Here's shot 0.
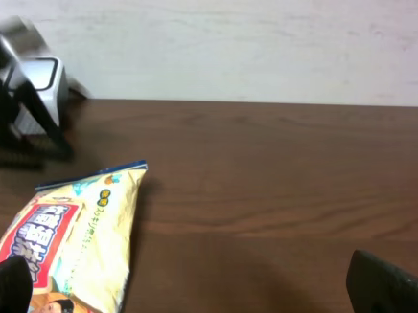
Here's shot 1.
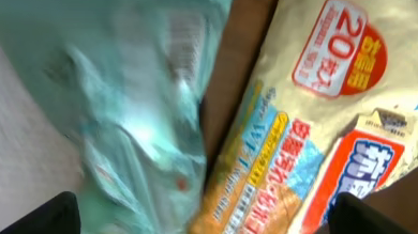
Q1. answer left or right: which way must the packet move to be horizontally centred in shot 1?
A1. left

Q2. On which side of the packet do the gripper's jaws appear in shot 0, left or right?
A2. right

